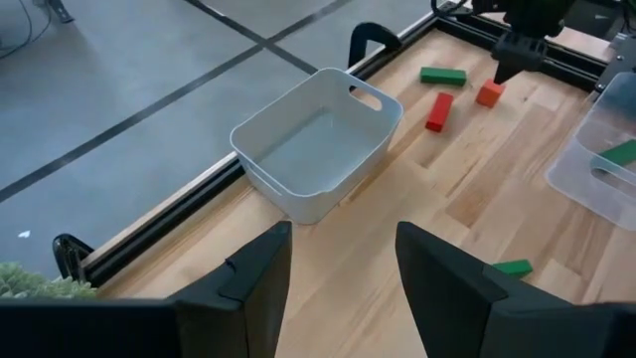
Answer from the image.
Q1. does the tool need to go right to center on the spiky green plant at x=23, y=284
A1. no

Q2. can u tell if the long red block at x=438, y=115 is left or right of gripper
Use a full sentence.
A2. The side of the gripper that the long red block at x=438, y=115 is on is the right.

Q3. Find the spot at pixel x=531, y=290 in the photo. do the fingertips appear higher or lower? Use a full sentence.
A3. In the photo, the fingertips appear higher than the spot at pixel x=531, y=290.

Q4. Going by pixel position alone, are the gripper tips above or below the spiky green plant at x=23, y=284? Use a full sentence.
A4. The gripper tips appear above the spiky green plant at x=23, y=284 in the 2D image.

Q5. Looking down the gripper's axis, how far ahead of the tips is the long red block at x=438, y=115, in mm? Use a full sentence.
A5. The long red block at x=438, y=115 lies ahead of the gripper tips, along the gripper axis, by 403 mm.

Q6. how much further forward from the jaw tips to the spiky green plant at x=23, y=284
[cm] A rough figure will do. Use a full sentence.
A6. Projected onto the approach axis, the distance from the fingertips to the spiky green plant at x=23, y=284 comes to 10 cm.

